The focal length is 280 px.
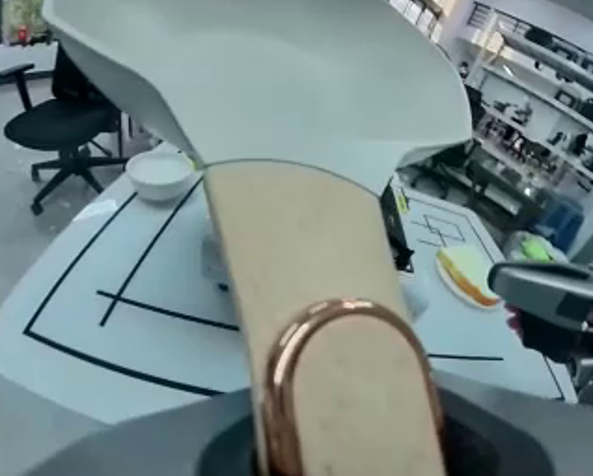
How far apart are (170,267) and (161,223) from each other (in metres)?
0.084

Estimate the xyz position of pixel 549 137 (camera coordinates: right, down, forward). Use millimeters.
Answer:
(2676, -1117, 2153)

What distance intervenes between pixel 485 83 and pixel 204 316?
385.8 cm

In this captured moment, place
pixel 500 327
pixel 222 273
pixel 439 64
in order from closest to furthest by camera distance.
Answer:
pixel 439 64, pixel 222 273, pixel 500 327

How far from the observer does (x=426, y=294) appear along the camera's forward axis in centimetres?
29.6

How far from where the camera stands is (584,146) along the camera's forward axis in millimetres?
1814

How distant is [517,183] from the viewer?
1826mm

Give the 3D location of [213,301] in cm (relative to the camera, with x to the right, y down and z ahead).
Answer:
(-9.7, 7.3, 32.7)

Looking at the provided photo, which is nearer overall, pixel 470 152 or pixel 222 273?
pixel 222 273

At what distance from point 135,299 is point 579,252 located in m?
3.738

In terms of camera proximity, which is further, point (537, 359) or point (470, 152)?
point (470, 152)

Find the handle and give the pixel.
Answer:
[306,299]

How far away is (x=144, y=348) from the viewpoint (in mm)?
268

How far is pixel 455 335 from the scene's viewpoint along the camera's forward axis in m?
0.353

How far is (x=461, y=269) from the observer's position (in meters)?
0.421

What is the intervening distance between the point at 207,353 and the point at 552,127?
3572mm

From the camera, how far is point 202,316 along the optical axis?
0.310 meters

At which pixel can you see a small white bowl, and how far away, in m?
(161,176), 0.425 m

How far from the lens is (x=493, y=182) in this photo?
1.858m
